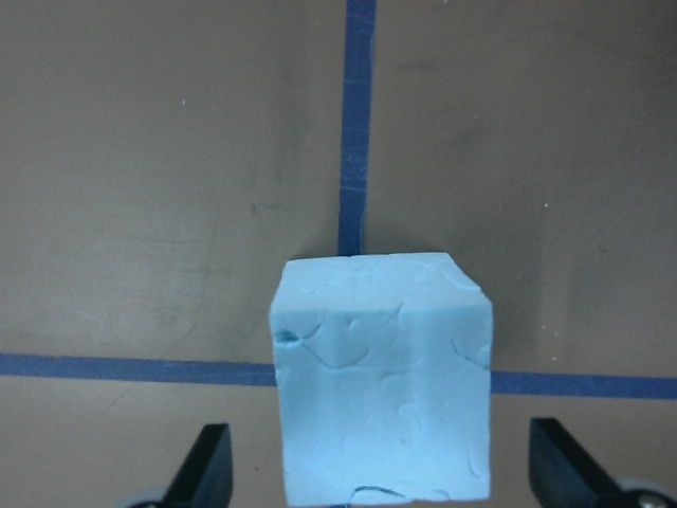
| the spot at pixel [614, 451] depth estimate | 8.2 in |
| point-to-point distance the spot at pixel [437, 420]–the spot at pixel [614, 451] | 4.8 in |
| the spot at pixel [312, 351] depth (from camera) | 5.2 in |
| point-to-point distance the spot at pixel [605, 162]–the spot at pixel [621, 34] | 1.7 in |
| how much farther the spot at pixel [605, 162] is than the spot at pixel [437, 420] | 1.6 in |
| the spot at pixel [264, 258] camera distance | 7.4 in |
